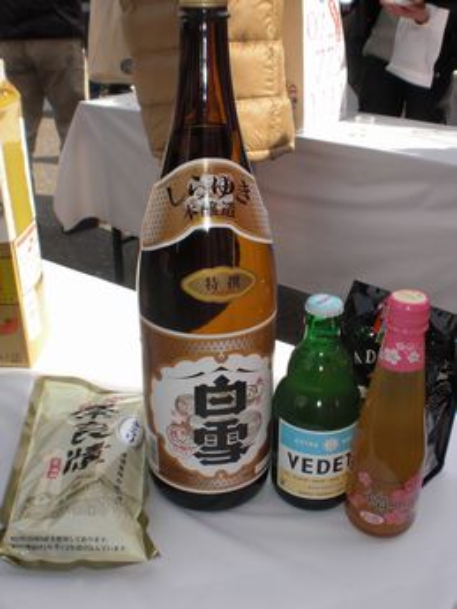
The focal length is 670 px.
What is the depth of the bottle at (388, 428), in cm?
50.5
